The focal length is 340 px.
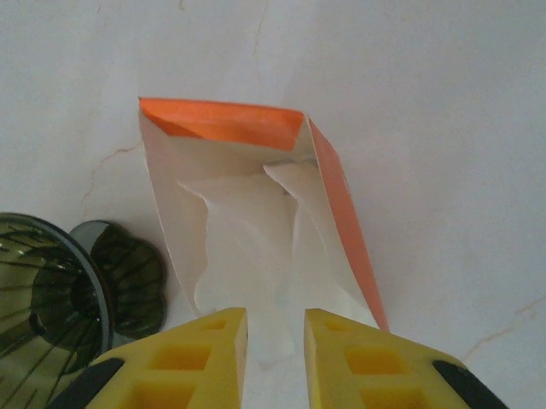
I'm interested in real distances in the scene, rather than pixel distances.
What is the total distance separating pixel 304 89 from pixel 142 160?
0.122m

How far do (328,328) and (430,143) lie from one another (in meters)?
0.178

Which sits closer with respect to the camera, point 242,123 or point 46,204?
point 242,123

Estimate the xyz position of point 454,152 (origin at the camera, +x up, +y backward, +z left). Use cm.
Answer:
(3.4, -21.4, -11.8)

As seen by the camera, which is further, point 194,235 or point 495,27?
point 495,27

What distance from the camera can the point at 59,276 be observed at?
207 millimetres

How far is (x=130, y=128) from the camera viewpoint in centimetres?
23.5

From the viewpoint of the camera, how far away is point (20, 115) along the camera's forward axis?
243 mm

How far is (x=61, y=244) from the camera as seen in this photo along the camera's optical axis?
0.494 feet

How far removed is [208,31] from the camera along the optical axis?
0.232 m

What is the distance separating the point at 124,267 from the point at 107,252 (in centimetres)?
1.5

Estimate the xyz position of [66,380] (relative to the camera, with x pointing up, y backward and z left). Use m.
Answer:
(-0.093, -0.175, 0.108)

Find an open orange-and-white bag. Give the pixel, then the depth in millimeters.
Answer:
(223,123), 99 millimeters

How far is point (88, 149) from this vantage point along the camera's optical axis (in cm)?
23.8

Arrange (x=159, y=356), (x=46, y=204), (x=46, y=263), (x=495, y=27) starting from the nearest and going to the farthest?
(x=159, y=356) < (x=46, y=263) < (x=495, y=27) < (x=46, y=204)

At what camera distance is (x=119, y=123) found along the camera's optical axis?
9.29 inches

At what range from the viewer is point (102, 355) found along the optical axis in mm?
66

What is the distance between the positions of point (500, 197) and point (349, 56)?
0.436ft
